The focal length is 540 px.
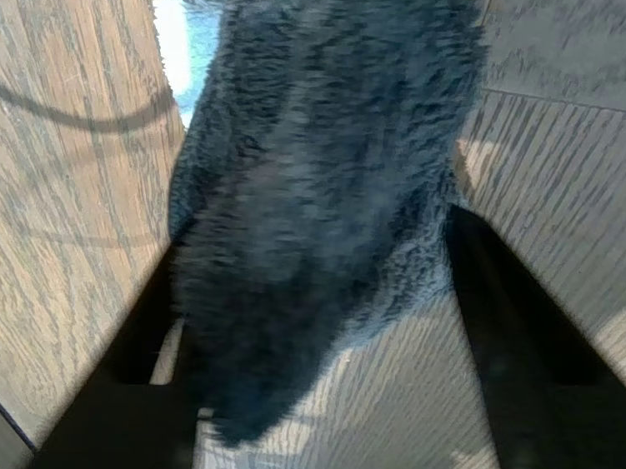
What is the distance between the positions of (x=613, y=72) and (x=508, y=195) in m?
0.047

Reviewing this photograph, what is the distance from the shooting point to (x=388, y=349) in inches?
10.17

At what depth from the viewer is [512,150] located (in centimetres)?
16.2

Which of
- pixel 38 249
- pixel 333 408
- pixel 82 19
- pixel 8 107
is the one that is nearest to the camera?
pixel 82 19

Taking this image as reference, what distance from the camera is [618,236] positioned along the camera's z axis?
0.182 meters

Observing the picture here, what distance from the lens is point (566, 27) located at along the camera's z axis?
0.436 ft

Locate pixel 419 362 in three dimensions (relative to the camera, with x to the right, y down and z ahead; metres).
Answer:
(0.051, 0.062, 0.263)

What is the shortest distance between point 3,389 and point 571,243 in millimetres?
362

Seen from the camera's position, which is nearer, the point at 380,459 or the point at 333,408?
the point at 333,408

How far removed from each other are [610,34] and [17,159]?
0.602 ft

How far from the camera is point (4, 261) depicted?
0.238 m

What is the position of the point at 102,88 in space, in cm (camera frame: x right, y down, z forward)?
(-6.3, -4.3, 16.1)

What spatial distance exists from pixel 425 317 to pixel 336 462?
19.6 centimetres

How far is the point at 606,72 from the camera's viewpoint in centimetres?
14.0

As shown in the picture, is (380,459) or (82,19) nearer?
(82,19)

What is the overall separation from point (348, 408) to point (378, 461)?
81mm

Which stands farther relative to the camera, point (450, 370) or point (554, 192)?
point (450, 370)

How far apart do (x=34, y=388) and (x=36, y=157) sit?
0.229 metres

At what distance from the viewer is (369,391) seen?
29.3 cm

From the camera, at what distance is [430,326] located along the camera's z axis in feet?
0.779

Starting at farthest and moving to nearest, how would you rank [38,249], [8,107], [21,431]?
[21,431] > [38,249] > [8,107]

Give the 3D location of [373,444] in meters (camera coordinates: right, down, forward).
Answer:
(0.038, 0.135, 0.347)

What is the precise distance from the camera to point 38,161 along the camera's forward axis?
7.35 inches
